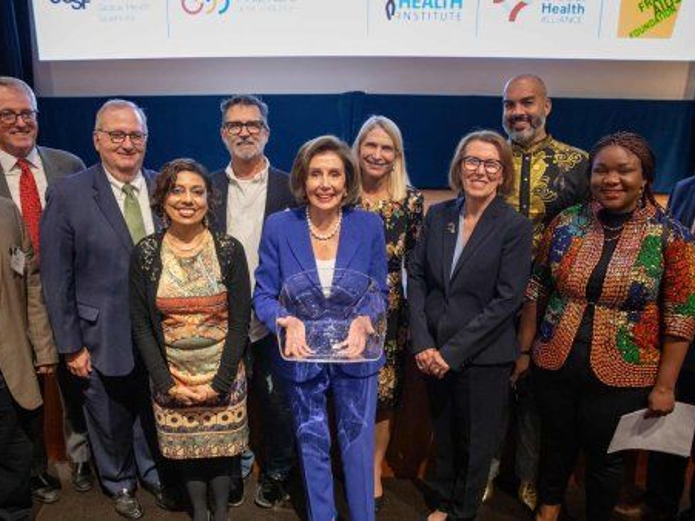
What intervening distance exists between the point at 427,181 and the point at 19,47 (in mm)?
4104

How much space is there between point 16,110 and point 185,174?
1047 millimetres

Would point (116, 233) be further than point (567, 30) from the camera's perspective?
No

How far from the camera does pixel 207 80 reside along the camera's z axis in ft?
16.5

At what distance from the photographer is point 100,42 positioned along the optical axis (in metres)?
4.42

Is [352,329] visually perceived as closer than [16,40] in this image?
Yes

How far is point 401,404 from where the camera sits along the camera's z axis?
2303 mm

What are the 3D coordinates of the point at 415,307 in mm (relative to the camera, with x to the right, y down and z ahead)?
(254, 177, 1935)

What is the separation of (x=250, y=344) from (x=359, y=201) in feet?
2.36

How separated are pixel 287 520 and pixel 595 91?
5003 millimetres

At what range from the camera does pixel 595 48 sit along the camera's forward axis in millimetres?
4609

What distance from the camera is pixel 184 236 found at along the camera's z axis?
1.77 metres

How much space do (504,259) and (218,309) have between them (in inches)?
39.5

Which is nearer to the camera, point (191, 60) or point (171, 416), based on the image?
point (171, 416)

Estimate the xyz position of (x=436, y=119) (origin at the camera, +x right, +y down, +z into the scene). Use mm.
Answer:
(898, -1420, 5184)

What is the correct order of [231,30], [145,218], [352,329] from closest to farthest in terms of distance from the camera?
1. [352,329]
2. [145,218]
3. [231,30]

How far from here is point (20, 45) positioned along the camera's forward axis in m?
4.68

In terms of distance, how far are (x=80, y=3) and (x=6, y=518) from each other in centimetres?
407

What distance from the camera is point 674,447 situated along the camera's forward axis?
181cm

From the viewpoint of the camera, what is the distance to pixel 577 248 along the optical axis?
5.73ft

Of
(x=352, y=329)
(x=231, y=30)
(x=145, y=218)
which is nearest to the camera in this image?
(x=352, y=329)

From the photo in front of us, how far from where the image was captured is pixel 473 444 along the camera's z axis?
6.24ft

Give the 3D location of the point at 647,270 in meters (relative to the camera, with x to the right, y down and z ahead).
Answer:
(0.95, 0.03, 1.65)
